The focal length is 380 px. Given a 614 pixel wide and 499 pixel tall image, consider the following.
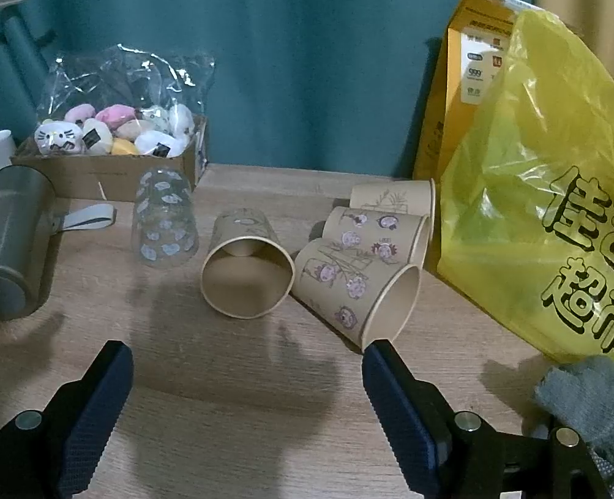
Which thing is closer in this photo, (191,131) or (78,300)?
(78,300)

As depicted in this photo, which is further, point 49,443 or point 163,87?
point 163,87

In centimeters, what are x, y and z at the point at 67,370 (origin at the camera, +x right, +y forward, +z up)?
(-17.9, 23.2, -9.4)

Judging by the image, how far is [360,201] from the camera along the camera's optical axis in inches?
14.16

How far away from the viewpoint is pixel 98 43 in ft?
1.267

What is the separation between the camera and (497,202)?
298 millimetres

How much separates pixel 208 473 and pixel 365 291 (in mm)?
154

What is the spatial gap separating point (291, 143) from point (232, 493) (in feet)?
1.432

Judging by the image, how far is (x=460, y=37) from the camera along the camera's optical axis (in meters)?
0.323

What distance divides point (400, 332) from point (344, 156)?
0.280 metres

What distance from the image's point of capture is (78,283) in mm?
305

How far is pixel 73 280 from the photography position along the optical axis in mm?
306

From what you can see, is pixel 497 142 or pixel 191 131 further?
pixel 191 131

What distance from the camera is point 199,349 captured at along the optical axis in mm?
267

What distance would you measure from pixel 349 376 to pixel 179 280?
0.563ft

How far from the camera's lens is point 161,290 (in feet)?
1.020

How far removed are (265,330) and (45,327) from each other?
0.624ft

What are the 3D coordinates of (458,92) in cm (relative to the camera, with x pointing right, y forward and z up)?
(16.4, 34.8, 16.1)

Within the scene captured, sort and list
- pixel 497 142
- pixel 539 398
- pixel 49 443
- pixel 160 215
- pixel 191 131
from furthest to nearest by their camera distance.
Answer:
pixel 191 131 → pixel 160 215 → pixel 497 142 → pixel 539 398 → pixel 49 443

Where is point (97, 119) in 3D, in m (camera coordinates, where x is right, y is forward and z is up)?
(-0.249, 0.384, 0.160)

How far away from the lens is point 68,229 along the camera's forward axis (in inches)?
14.36

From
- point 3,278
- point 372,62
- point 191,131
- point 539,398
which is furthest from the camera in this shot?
point 191,131

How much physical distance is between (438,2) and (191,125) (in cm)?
33.6
